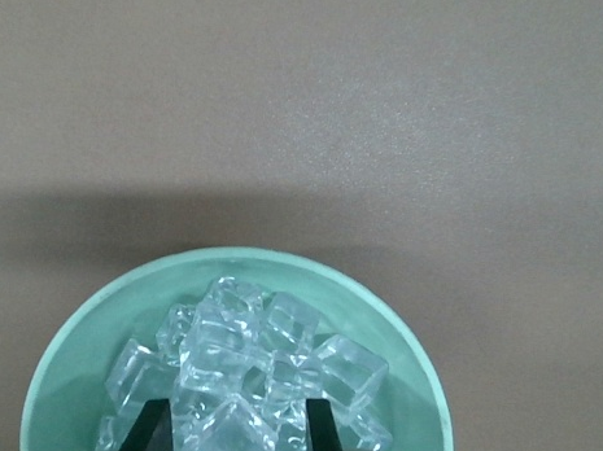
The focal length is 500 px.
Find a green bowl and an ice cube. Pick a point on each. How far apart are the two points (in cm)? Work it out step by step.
Green bowl: pixel (66, 397), depth ≈ 17.5 cm
Ice cube: pixel (354, 371), depth ≈ 18.4 cm
Gap in the image plane ≈ 10.2 cm
Depth gap = 18.4 − 17.5 = 0.9 cm
Distance = √(gap in the image plane² + depth gap²) = √(10.2² + 0.9²) = 10.2 cm
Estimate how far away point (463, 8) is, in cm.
18.9
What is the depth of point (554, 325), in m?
0.203
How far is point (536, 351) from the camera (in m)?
0.205
